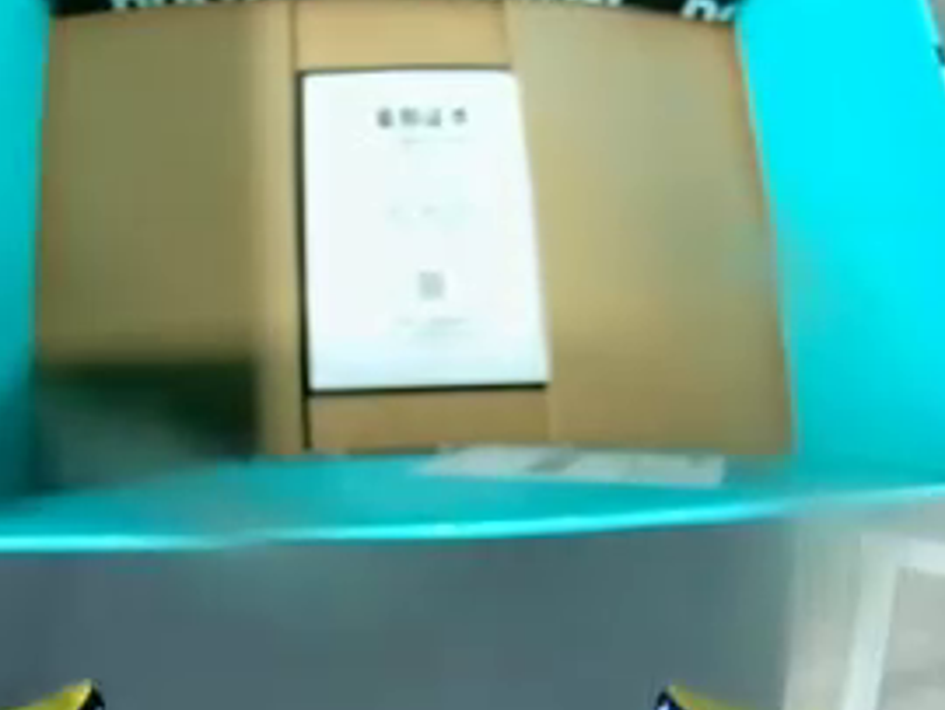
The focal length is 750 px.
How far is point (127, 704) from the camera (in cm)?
34.8
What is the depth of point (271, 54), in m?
0.341
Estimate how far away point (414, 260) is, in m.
0.344
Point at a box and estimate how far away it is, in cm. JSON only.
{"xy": [421, 211], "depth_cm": 34.4}
